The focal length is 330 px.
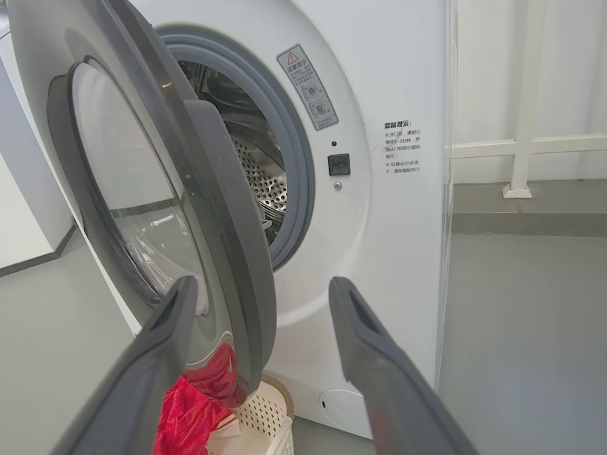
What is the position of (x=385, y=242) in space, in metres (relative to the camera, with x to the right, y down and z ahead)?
(0.078, 0.015, 0.343)

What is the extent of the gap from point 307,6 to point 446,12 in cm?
10.2

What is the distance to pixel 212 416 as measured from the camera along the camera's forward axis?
0.48 m

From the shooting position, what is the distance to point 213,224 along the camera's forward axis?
0.525ft

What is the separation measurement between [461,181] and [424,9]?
91.4cm

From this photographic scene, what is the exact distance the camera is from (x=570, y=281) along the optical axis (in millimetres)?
806

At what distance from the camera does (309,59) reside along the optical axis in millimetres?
303

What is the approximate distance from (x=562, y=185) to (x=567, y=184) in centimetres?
1.7

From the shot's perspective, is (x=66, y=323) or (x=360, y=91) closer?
(x=360, y=91)

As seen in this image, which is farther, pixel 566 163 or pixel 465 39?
pixel 566 163

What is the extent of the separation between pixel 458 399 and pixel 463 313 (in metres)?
0.23

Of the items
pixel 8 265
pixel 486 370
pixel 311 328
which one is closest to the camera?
pixel 311 328

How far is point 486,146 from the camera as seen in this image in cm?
91.7

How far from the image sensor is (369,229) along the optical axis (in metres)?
0.34

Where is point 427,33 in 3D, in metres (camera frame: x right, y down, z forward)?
(0.089, -0.141, 0.255)

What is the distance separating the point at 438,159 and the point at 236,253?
20.2cm

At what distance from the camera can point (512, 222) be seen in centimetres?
94.6

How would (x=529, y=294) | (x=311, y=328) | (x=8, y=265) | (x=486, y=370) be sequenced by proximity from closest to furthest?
(x=311, y=328), (x=486, y=370), (x=529, y=294), (x=8, y=265)

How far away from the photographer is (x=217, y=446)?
514 mm

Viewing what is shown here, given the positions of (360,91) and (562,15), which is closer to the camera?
(360,91)

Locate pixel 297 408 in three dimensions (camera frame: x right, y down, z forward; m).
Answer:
(-0.011, 0.294, 0.535)

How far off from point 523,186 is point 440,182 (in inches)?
33.07

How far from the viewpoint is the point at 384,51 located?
0.27 meters
